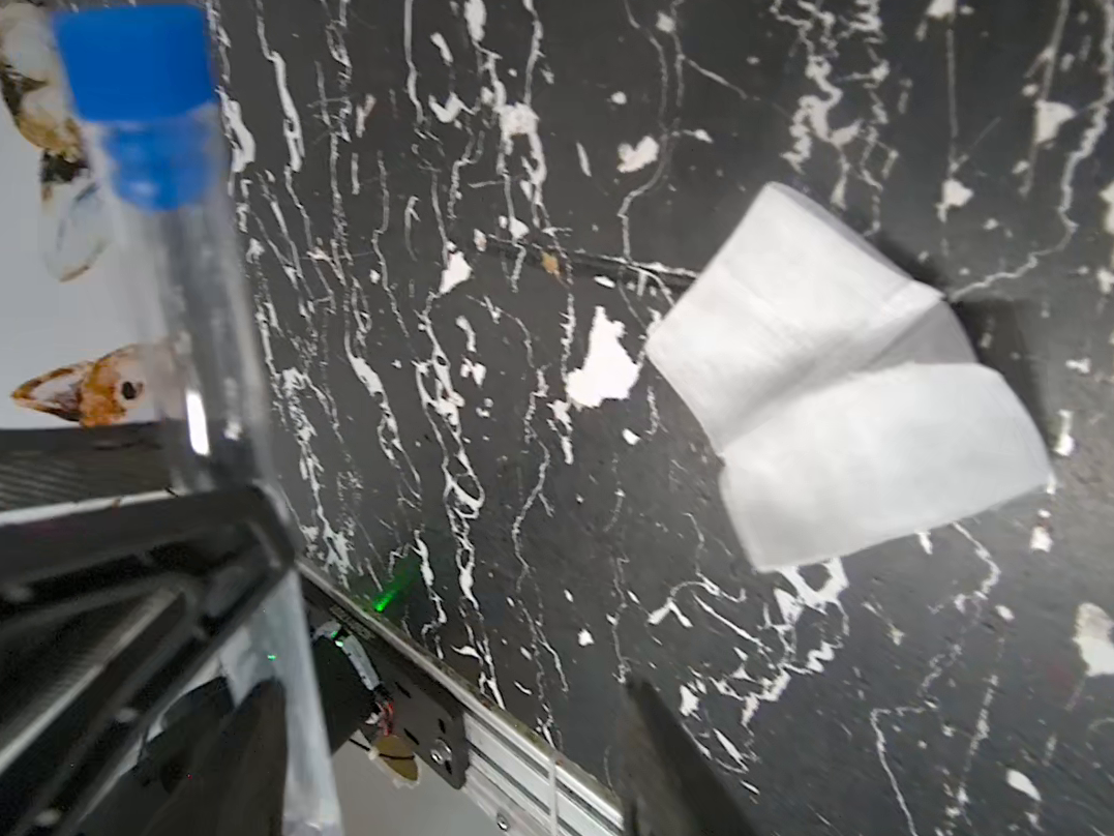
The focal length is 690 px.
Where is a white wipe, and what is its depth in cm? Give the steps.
Position in the image: (843, 378)
Opposite edges: (706, 435), (954, 312)
Apparent span = sqrt((954 - 706)^2 + (435 - 312)^2) = 277 px
Actual span: about 7.9 cm
Distance from the camera = focal length * actual span / apparent span = 690 * 7.9 / 277 = 19.7 cm
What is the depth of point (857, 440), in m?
0.18
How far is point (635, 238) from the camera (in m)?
0.22
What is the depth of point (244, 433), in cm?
9.4
